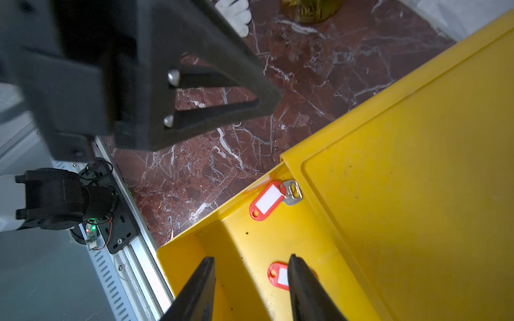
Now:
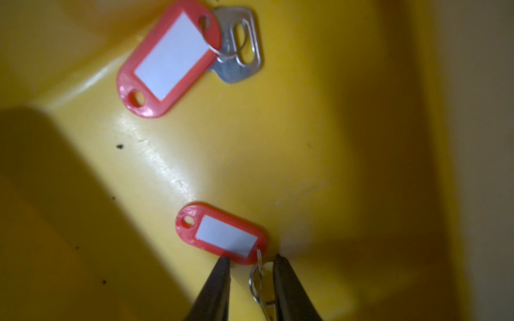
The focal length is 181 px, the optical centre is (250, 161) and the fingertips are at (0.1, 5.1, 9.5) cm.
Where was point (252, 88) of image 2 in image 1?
[298, 207]
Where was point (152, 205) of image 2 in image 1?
[258, 262]
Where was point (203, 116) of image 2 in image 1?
[280, 219]
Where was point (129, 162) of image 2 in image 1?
[249, 240]
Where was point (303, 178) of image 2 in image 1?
[331, 248]
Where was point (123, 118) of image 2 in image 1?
[249, 222]
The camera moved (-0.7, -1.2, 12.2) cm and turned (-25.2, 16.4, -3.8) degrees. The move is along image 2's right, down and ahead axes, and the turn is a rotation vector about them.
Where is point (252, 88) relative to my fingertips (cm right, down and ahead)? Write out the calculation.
Match in image 1: (298, 207)
Lens distortion: small, but non-square pixels can throw off triangulation
Depth by eye ≈ 7.9 cm
Right of the camera ≈ 0.1 cm
Down from the camera ≈ -3.0 cm
From the fingertips = (right, down, depth) - fingertips = (0.1, -3.0, 7.9) - (0.1, 5.1, 9.5) = (0.0, -8.1, -1.6) cm
Between the fingers? no
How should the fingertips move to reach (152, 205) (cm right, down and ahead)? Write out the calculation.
Match in image 1: (258, 262)
Lens distortion: small
Corrected for the turn = (258, 262) rotated by (25.2, -16.4, 3.8) degrees = (203, 173)
Parallax in x = 203 - 152 = 51 px
Pixels from centre = 203 - 250 = -47 px
Depth = (focal length × move right - pixels from centre × move ahead) / parallax = (181 × (-0.7) - (-47) × 12.2) / 51 = (-126.7 - (-573.4)) / 51 = 446.7 / 51 = 8.8 cm
Right of the camera = (x - centre x) × depth / focal length = (152 - 250) × 8.8 / 181 = -4.8 cm
Down from the camera = (y - centre y) × depth / focal length = (205 - 161) × 8.8 / 181 = 2.1 cm
From the fingertips = (right, down, depth) - fingertips = (-4.8, 2.1, 8.8) - (0.1, 5.1, 9.5) = (-4.9, -3.0, -0.7) cm
Between the fingers? no
